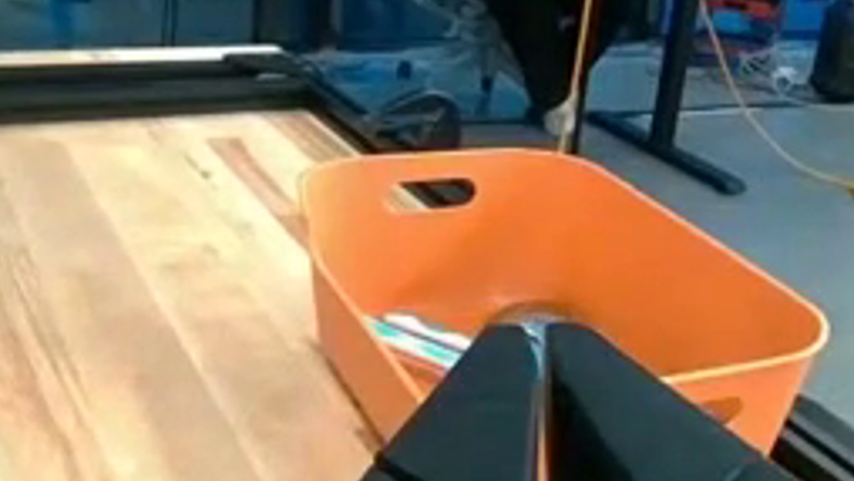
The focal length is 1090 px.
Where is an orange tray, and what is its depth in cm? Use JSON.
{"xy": [556, 247], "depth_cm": 52.2}
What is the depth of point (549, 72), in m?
3.619
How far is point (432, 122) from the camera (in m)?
0.746
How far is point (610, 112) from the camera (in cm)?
383.0
